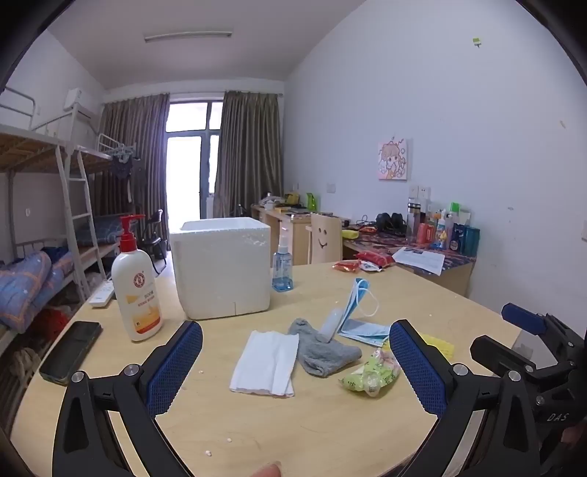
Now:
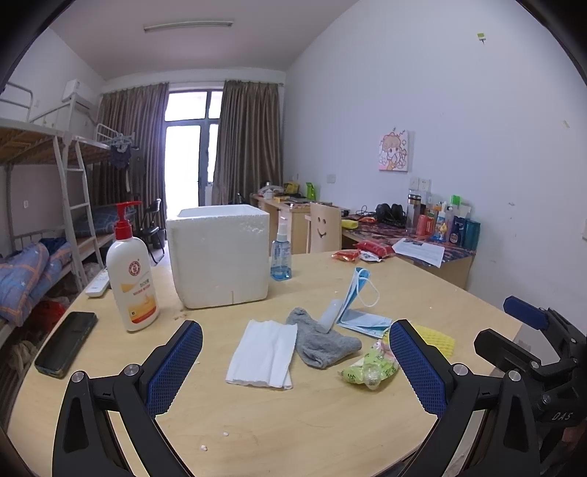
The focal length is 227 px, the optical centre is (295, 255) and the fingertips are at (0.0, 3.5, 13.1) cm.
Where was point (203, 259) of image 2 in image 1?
[205, 271]
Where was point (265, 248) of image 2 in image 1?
[266, 260]
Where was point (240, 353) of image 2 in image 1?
[243, 363]
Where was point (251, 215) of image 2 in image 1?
[252, 228]
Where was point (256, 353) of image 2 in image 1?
[259, 362]
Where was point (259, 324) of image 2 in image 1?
[261, 334]
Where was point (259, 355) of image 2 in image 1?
[262, 364]
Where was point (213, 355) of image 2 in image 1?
[217, 364]
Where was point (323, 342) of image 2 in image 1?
[324, 351]
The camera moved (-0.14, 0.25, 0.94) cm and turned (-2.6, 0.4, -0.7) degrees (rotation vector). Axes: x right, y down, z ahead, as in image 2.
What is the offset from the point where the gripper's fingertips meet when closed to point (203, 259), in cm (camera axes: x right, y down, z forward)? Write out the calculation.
Same point in image 1: (205, 271)
Lens distortion: small
With the camera's turn undone = (205, 271) rotated by (2.6, -0.4, 0.7) degrees = (203, 260)
Parallax in y = 260 - 259 = 1 px, too small to triangulate
Depth: about 34.8 cm
Right of the camera: about -15.0 cm
Down from the camera: about 0.6 cm
From the fingertips = (right, down, depth) - fingertips = (-15.0, 0.6, 34.8) - (0.0, 3.5, 13.1) = (-15.0, -2.9, 21.7) cm
Between the fingers? no
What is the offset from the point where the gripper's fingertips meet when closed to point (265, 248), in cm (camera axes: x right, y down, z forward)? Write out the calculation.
Same point in image 1: (266, 260)
Lens distortion: small
With the camera's turn undone = (266, 260) rotated by (2.6, -0.4, 0.7) degrees = (264, 249)
Parallax in x = 264 - 265 = -1 px, too small to triangulate
Depth: about 39.1 cm
Right of the camera = (x - centre x) * depth / focal length = (265 - 295) * 39.1 / 227 = -5.2 cm
Down from the camera = (y - centre y) * depth / focal length = (248 - 255) * 39.1 / 227 = -1.2 cm
From the fingertips = (right, down, depth) - fingertips = (-5.2, -1.2, 39.1) - (0.0, 3.5, 13.1) = (-5.2, -4.7, 26.0) cm
Between the fingers? no
